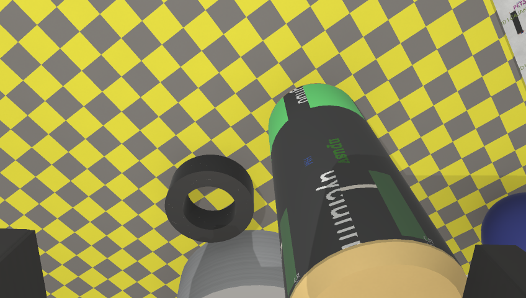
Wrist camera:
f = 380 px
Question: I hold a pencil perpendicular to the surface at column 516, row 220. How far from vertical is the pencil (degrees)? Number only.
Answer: 77

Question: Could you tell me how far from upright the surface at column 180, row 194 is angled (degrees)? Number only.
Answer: 90

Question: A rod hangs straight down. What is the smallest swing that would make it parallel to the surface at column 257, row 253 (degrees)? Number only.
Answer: 0

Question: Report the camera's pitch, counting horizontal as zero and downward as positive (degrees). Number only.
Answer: 61

